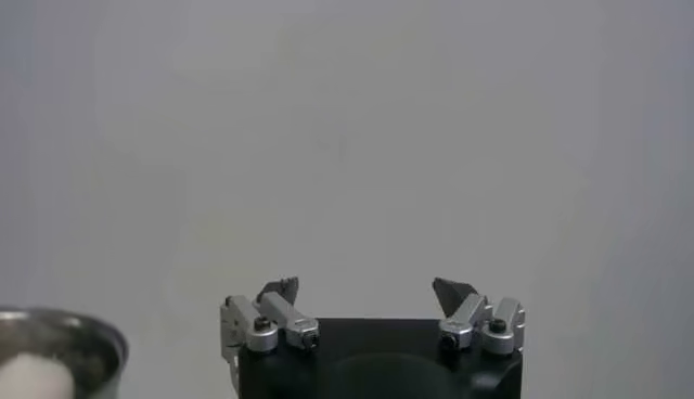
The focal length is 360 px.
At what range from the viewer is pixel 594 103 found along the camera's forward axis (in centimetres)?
44.3

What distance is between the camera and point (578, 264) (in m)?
0.439

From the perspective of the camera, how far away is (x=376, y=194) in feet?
1.509

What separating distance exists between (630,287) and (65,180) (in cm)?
71.7

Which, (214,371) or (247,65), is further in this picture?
(214,371)

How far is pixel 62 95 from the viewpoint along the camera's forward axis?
0.415 metres

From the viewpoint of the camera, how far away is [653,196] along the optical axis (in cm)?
44.7

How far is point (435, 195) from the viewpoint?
0.456 metres

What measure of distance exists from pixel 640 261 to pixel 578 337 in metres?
0.124

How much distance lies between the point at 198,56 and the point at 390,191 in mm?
285

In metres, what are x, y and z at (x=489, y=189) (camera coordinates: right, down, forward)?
(0.175, -0.015, 0.447)

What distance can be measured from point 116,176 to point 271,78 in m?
0.227

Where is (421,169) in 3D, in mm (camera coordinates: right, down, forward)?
(88, -39, 447)

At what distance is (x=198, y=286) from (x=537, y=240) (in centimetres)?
43.7

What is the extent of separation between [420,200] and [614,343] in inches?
12.06

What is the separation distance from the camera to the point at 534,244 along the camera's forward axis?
440 millimetres

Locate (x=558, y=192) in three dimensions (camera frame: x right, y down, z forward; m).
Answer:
(0.263, -0.011, 0.447)

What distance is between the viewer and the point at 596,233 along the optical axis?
43.9 cm

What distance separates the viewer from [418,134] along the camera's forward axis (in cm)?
44.3
